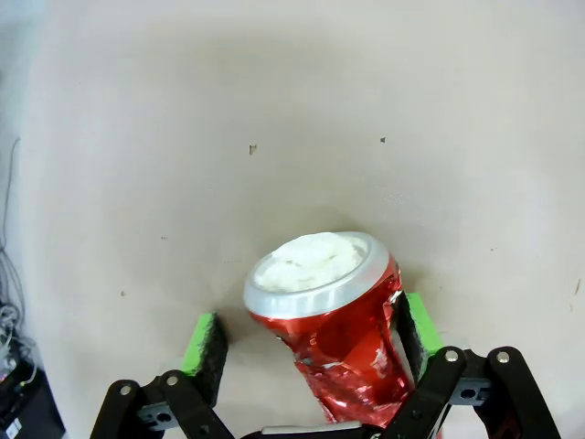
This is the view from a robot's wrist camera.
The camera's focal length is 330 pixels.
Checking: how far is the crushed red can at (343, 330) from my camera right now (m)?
About 0.098 m.
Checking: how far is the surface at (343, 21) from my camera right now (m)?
About 0.110 m.
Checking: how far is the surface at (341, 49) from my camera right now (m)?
About 0.113 m.
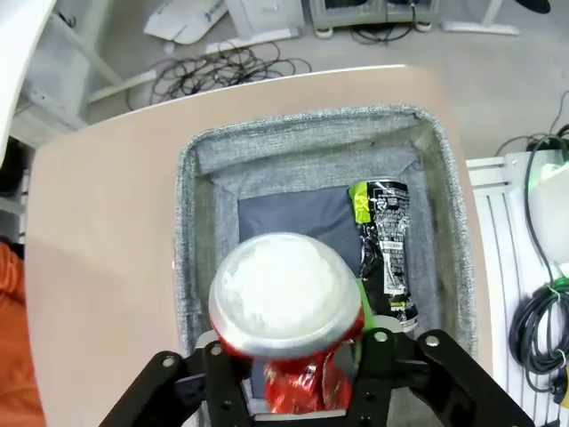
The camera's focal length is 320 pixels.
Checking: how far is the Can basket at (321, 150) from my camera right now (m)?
About 0.291 m.
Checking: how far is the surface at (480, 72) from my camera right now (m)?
About 1.157 m.
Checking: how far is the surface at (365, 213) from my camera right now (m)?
About 0.265 m.
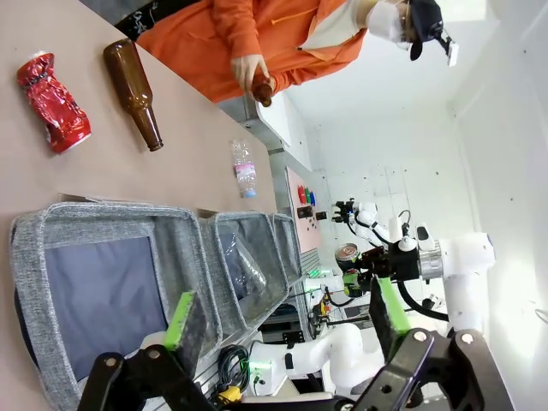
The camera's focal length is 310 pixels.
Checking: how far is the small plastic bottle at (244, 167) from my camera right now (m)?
About 0.867 m.
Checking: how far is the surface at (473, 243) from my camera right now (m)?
About 0.562 m.
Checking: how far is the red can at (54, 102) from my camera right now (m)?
About 0.274 m.
